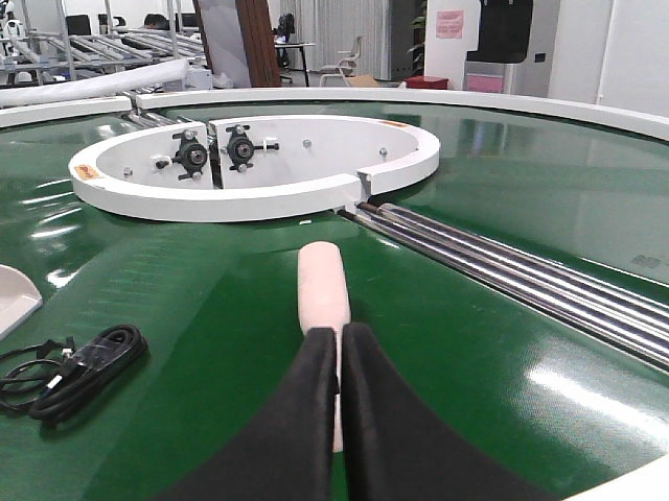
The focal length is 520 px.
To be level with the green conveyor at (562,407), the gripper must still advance 18.6 centimeters.
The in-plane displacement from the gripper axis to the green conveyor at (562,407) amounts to 15.6 centimeters to the right and 16.9 centimeters down.
